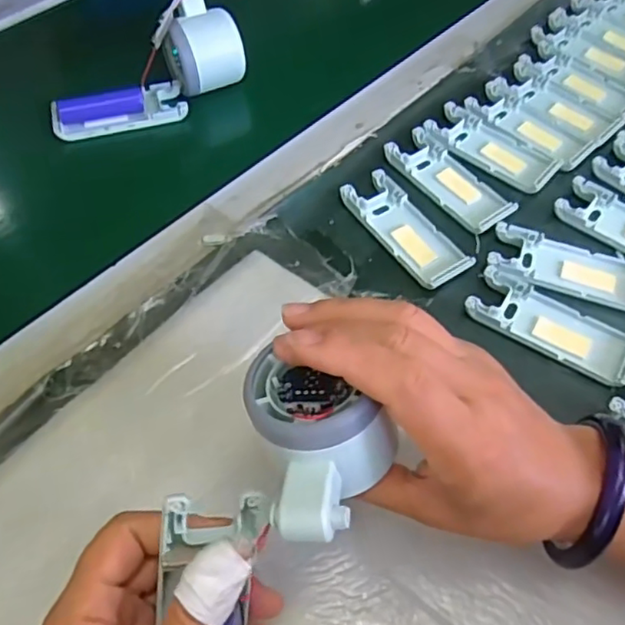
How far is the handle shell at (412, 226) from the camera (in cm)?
43.0
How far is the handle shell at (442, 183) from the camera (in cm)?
45.7
